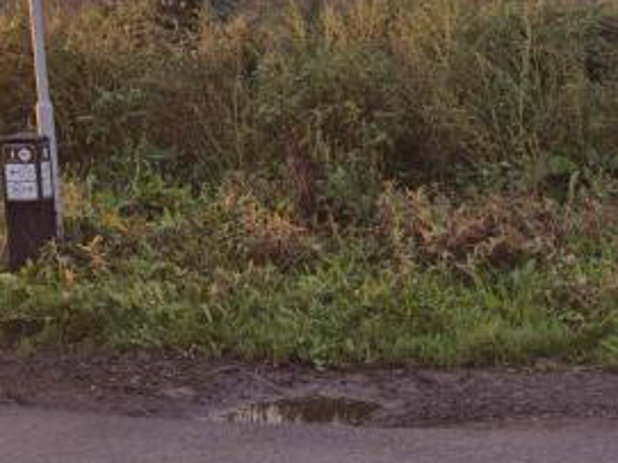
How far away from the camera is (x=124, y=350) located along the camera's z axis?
6.43 m

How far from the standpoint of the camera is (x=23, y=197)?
7.58 meters

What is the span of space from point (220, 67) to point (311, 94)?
1092mm

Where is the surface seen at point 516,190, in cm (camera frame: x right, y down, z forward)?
(132, -27, 838)

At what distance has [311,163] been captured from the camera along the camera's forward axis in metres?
8.94

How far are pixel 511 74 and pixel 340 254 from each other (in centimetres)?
283

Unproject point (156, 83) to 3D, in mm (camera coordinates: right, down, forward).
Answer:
(-1092, -1084, 10205)

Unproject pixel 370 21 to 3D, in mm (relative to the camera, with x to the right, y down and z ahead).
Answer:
(496, -1639, 10540)

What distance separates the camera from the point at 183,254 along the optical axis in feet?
25.0

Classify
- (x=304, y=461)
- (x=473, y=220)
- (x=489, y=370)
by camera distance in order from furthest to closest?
(x=473, y=220), (x=489, y=370), (x=304, y=461)

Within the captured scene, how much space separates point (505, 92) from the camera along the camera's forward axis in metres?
9.46

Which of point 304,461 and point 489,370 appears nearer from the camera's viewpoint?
point 304,461

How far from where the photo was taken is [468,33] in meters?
10.2

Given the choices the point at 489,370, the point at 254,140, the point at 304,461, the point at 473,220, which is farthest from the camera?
the point at 254,140

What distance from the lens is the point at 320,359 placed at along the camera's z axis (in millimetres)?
6100

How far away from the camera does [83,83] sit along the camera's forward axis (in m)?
10.6

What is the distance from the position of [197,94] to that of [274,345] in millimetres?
4237

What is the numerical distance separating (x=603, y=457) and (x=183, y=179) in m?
5.47

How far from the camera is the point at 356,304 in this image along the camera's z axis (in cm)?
661

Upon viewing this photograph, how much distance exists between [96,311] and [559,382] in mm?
2389

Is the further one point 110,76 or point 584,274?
point 110,76

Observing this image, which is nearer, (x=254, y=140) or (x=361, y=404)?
(x=361, y=404)

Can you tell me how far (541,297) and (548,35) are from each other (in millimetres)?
3908
